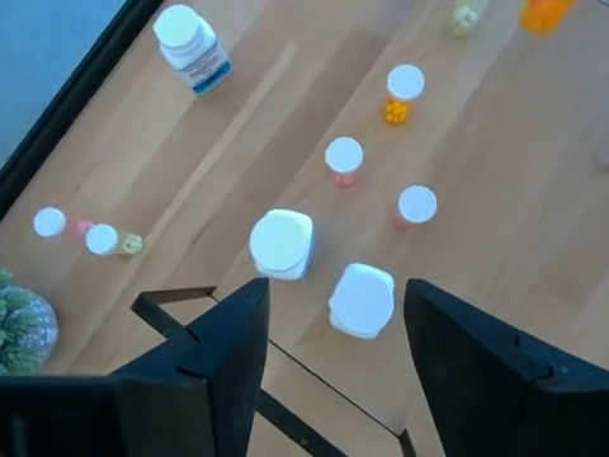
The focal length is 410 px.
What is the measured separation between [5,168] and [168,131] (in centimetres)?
17.6

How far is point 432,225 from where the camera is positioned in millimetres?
351

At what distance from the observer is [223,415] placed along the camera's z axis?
71 millimetres

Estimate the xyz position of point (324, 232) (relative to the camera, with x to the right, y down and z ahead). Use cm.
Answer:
(1.7, 0.4, 35.8)

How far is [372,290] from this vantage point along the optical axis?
0.267 m

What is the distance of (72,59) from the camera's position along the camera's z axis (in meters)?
1.408

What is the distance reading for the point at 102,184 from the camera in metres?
0.433

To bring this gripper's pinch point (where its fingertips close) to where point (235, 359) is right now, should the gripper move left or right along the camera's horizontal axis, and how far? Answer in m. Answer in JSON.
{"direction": "left", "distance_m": 0.021}

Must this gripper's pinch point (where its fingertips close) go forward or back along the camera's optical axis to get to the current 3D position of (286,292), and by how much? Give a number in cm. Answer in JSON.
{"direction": "forward", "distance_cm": 24.6}

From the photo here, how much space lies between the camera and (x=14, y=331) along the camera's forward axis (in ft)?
1.094

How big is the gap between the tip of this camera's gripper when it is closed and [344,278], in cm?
16.3

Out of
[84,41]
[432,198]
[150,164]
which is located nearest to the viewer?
[432,198]

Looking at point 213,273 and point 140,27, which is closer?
point 213,273

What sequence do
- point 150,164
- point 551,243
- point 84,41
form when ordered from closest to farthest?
1. point 551,243
2. point 150,164
3. point 84,41

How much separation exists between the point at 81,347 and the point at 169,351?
16.37 inches

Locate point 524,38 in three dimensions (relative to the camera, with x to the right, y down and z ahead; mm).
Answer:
(193, -167, 362)

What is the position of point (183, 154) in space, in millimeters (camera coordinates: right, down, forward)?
(-127, -78, 428)

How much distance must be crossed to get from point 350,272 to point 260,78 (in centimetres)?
25.4

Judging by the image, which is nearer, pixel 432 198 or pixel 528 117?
pixel 432 198

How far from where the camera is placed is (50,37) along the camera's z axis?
143.4 cm

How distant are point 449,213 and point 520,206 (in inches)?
2.31

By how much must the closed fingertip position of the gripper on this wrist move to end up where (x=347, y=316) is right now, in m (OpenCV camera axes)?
(0.019, 0.037, 0.156)

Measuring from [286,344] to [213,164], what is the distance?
197 millimetres

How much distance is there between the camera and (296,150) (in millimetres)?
417

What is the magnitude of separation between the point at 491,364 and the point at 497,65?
36.6cm

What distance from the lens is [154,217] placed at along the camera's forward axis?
1.387ft

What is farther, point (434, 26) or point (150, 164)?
point (150, 164)
